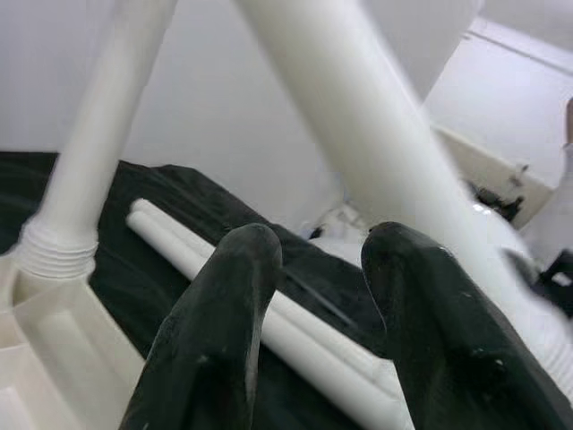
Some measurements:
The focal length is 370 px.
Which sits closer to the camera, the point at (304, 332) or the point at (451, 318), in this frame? point at (451, 318)
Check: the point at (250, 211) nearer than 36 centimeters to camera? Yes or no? No
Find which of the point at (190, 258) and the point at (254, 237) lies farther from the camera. point at (190, 258)
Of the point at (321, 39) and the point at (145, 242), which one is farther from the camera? point at (145, 242)
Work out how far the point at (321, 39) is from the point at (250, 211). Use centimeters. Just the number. 45.8
